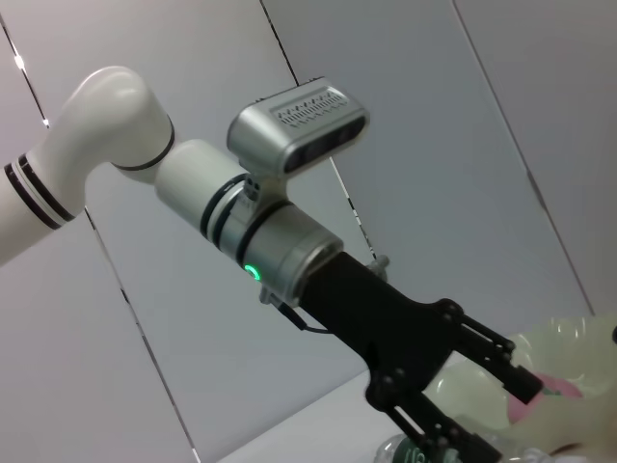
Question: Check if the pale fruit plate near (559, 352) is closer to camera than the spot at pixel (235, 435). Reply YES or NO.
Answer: YES.

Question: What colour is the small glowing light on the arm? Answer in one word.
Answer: Green

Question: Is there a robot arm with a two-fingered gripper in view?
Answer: Yes, there is.

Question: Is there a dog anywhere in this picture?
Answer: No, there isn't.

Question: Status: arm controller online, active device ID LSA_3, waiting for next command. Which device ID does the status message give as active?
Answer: LSA_3

